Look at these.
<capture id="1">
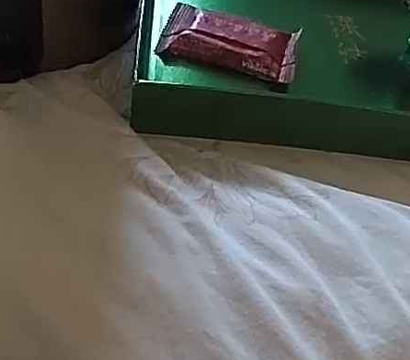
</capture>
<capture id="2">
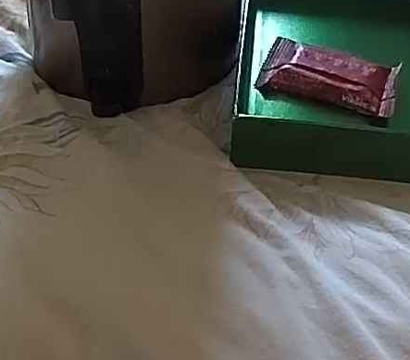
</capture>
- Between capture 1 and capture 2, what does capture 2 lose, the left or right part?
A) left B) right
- B) right
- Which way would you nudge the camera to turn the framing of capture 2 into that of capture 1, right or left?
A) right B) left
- A) right
